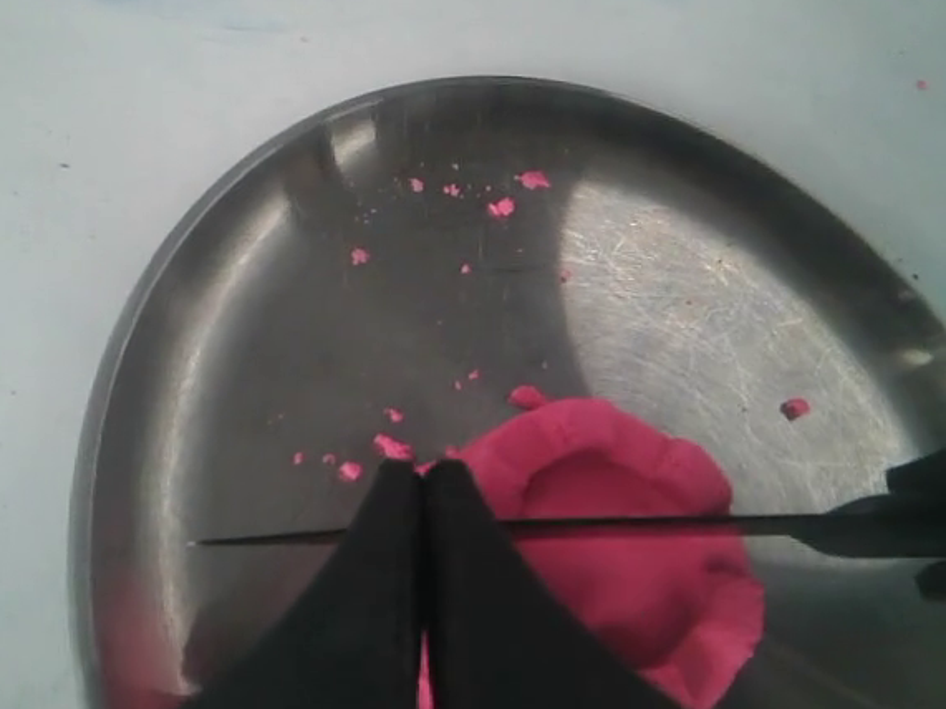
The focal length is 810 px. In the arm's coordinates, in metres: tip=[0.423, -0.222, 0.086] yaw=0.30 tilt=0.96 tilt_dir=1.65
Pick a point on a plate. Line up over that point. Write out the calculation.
Plate: pixel (671, 282)
Going straight down, the gripper lands at: (325, 614)
Error right in the image ≈ 0.103 m
Error up in the image ≈ 0.105 m
Image right, in the arm's axes = (cos(yaw), sin(yaw)) = (cos(0.30), sin(0.30)) = (0.955, 0.296)
Image up, in the arm's axes = (-sin(yaw), cos(yaw)) = (-0.296, 0.955)
Move = error right * image right + error up * image up = 0.103 * (0.955, 0.296) + 0.105 * (-0.296, 0.955) = (0.067, 0.131) m
New position = tip + move = (0.423, -0.222) + (0.067, 0.131) = (0.490, -0.091) m
Length of the move = sqrt(0.067^2 + 0.131^2) = 0.147 m
Lined up already (within 0.02 m)? 0.147 >= 0.02, so no
